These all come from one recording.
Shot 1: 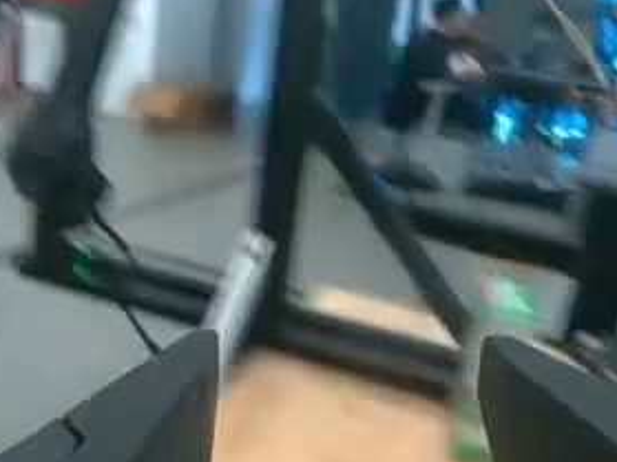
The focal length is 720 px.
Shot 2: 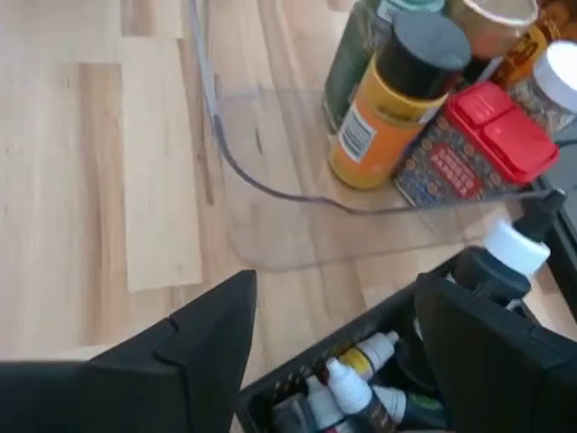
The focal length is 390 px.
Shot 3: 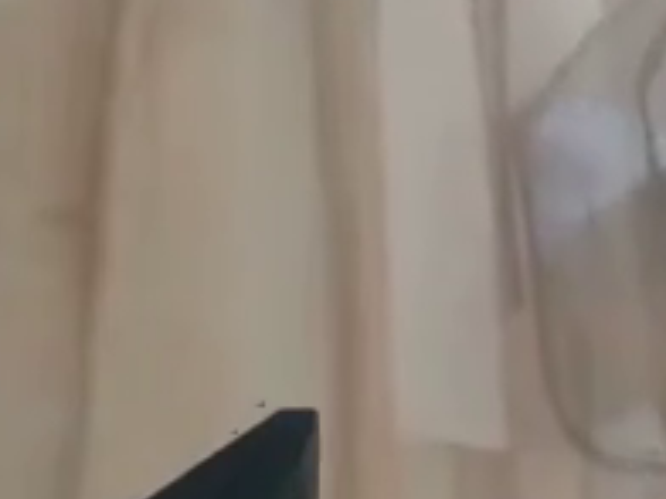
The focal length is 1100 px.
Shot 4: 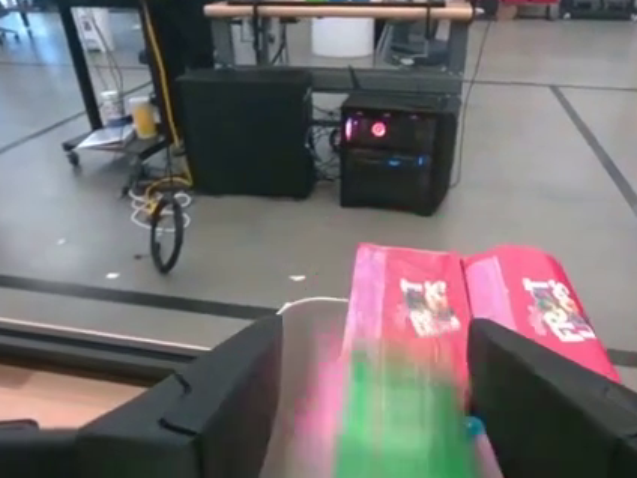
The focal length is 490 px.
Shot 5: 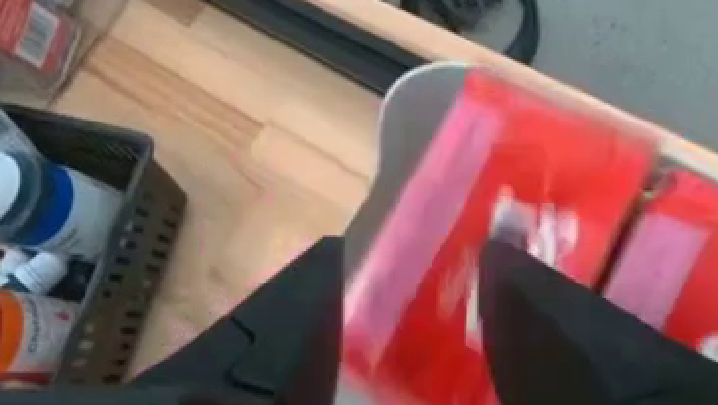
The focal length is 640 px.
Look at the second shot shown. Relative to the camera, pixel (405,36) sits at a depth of 19.2 cm.
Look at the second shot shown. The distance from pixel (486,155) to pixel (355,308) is 11.8 cm.
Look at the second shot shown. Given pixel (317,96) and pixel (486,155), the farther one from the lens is pixel (317,96).
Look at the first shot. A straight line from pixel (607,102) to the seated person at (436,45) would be 103.9 cm long.
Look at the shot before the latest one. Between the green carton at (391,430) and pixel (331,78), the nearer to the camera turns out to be the green carton at (391,430).
